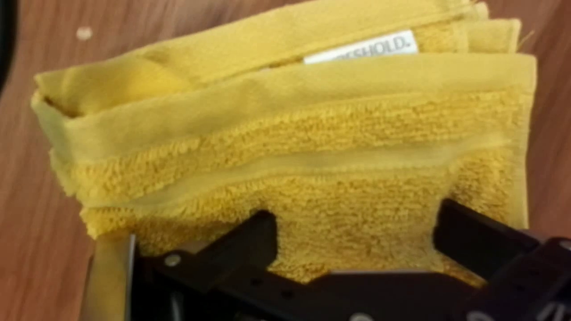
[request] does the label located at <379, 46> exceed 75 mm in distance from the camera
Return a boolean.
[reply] True
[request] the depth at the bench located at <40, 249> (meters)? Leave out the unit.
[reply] 0.154
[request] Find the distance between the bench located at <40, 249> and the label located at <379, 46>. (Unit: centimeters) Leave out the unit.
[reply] 17.7
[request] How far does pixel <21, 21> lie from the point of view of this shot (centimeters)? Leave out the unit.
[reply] 13.1
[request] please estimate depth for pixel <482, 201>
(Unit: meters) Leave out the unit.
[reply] 0.144
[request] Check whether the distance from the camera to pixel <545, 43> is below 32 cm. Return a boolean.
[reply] True
